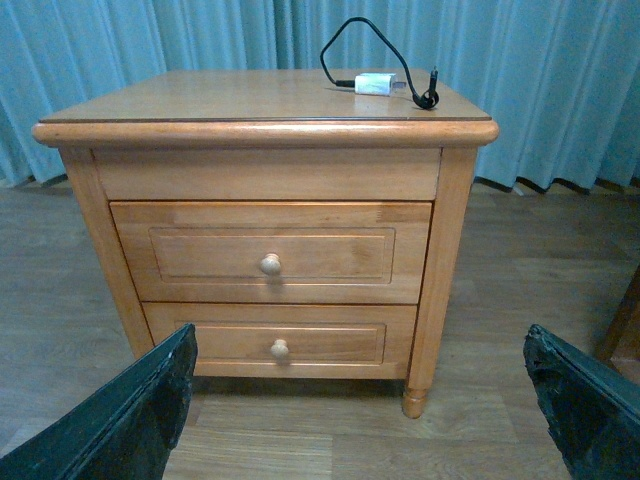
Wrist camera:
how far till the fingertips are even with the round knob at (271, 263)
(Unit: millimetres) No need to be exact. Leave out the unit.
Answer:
319
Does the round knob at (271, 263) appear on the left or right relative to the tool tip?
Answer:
left
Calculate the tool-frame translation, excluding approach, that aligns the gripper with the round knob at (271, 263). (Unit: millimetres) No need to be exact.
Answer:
67 to the left, 184 down
